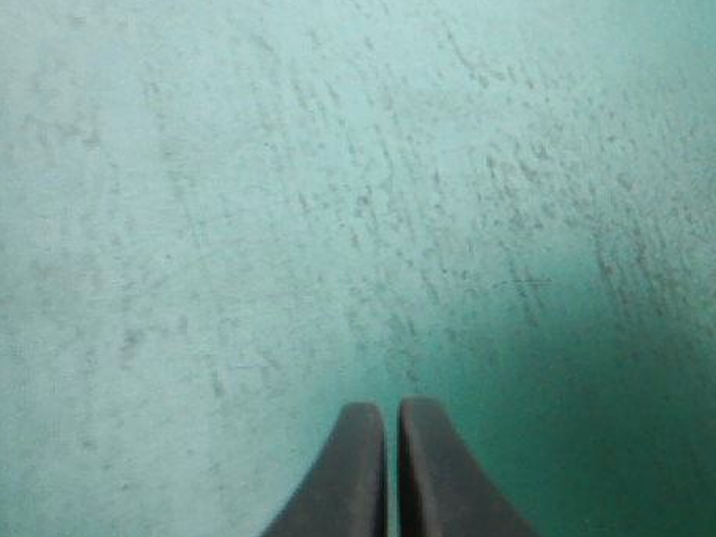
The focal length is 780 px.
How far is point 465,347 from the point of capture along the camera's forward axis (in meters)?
0.320

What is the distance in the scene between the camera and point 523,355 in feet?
1.080

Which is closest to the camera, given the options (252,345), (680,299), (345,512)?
(345,512)

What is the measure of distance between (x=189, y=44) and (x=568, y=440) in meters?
0.227

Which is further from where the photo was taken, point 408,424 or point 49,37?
point 49,37

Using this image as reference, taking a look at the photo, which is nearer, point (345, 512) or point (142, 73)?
point (345, 512)

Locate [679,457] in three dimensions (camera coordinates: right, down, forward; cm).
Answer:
(14.0, 8.3, 34.0)

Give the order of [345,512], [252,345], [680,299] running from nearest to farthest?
[345,512], [252,345], [680,299]

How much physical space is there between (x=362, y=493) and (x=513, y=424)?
237mm

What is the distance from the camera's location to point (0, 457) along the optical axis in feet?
0.800

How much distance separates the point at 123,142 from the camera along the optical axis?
298mm

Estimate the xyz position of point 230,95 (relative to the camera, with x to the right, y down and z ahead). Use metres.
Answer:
(-0.053, -0.072, 0.324)

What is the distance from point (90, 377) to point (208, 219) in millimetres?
73

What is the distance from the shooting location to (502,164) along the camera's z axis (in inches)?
14.33

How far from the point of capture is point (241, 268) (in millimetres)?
297

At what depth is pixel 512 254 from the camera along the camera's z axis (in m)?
0.347

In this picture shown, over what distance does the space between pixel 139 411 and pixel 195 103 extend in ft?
0.414

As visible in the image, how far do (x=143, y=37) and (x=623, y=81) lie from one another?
250 mm

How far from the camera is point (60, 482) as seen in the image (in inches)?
9.73

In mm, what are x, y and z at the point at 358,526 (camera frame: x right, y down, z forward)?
(0, 27, 82)

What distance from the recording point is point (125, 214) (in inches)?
11.33

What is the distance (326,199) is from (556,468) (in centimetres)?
14.4

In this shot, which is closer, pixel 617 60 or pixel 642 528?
pixel 642 528
